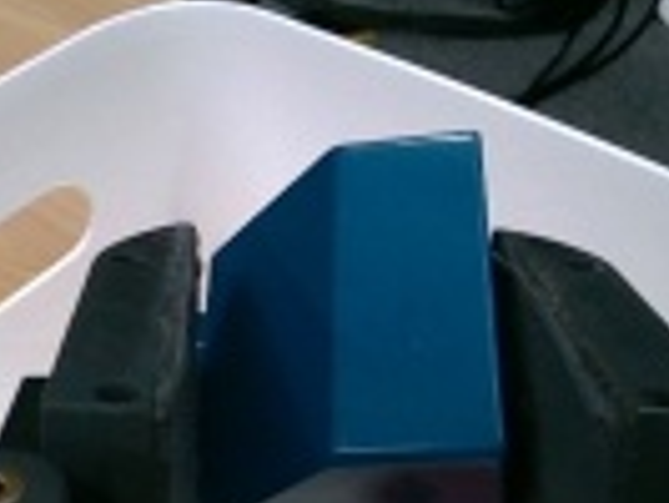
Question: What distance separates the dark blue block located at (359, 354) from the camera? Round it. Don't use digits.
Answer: Nine centimetres.

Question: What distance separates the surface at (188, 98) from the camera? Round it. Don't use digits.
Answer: Thirty centimetres.

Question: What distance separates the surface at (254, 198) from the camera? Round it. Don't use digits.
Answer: Thirty-two centimetres.

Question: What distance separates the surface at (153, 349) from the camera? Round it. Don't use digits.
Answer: Eight centimetres.

